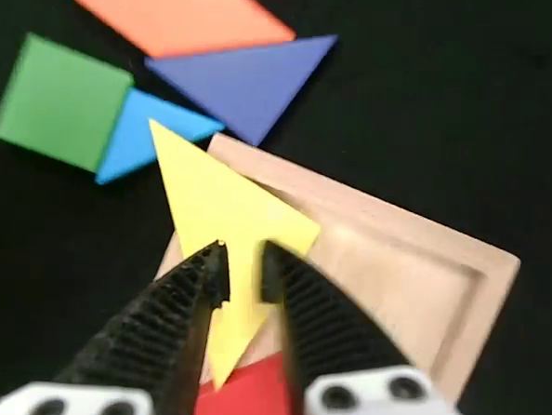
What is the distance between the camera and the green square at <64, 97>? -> Around 5.8 in.
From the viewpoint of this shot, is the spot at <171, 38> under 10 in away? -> Yes.
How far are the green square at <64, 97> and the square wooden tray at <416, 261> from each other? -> Around 5.7 in.
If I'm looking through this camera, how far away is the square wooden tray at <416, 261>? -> Around 6.6 in.
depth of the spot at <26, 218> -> Around 6.0 in.
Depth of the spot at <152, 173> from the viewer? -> Around 6.2 in.
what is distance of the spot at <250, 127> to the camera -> Around 6.2 in.
